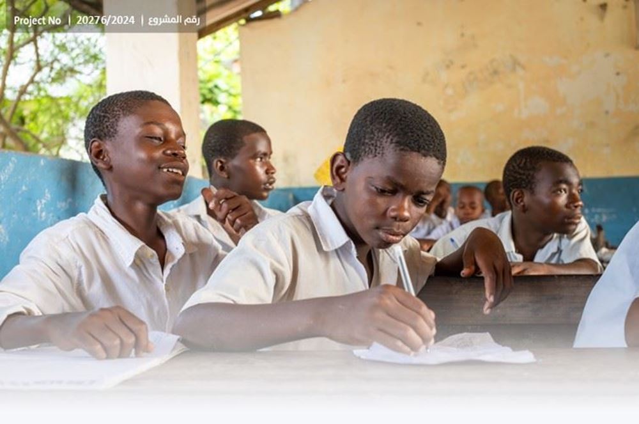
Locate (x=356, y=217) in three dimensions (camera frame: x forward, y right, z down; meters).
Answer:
(1.46, 0.07, 0.01)

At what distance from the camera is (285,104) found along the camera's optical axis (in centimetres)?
750

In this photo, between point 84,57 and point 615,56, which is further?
point 615,56

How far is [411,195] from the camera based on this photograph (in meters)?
1.41

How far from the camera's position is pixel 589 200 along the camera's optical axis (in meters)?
6.75

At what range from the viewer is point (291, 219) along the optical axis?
150 cm

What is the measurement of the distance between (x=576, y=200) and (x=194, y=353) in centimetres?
205

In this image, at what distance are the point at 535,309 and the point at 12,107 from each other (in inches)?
96.2

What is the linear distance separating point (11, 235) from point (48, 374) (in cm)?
126

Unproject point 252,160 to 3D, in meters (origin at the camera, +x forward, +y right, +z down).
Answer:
(3.41, -0.28, -0.21)

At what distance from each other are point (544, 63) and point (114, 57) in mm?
4449

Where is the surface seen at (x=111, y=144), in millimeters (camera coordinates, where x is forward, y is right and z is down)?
(1951, -493, -159)

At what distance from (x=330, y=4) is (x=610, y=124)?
2.66 metres

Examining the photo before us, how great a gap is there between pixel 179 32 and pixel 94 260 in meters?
2.29

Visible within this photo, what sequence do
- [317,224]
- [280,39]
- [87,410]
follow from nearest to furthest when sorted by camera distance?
[87,410] → [317,224] → [280,39]

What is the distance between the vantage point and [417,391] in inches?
32.0

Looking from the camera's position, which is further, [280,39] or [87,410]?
[280,39]

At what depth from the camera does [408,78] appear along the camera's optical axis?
288 inches

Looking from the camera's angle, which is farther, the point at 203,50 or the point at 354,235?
the point at 203,50

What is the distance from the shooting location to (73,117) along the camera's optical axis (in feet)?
12.2

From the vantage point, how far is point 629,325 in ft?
4.05

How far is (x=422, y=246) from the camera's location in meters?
3.41

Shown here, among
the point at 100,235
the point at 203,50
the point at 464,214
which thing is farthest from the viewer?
the point at 203,50
